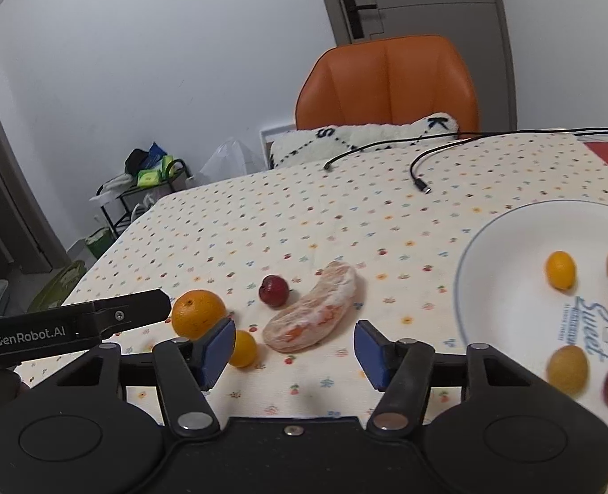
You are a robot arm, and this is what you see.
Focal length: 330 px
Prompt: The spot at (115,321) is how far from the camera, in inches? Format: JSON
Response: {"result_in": 5.9}

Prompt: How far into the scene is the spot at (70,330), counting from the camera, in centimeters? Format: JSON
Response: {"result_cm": 12.6}

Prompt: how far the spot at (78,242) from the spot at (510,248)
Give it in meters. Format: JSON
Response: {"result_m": 3.000}

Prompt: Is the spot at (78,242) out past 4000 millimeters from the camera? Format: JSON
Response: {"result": false}

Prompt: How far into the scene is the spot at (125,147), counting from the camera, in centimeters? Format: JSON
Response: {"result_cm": 184.9}

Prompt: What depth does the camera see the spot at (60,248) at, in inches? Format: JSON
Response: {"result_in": 87.7}

